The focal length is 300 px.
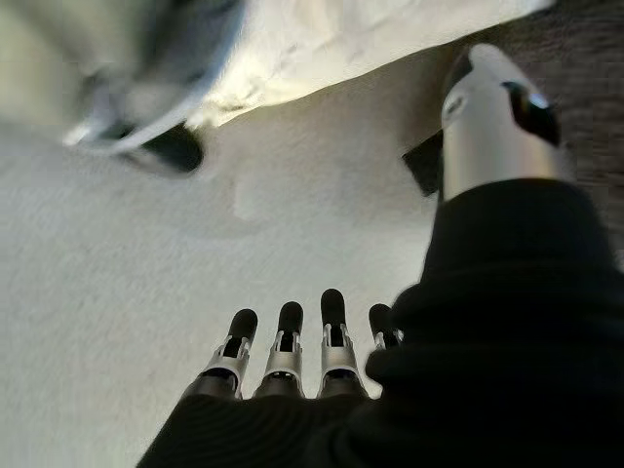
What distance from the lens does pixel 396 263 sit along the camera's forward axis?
0.345 m

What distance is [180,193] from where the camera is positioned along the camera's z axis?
0.276 meters

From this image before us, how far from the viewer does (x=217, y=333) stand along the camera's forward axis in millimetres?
314

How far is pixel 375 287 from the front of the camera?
34.5 cm

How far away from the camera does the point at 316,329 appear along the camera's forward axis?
33.9 centimetres

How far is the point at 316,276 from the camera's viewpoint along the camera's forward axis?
0.330 metres

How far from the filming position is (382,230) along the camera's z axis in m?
0.337

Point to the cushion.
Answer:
(389, 39)

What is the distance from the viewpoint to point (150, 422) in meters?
0.310
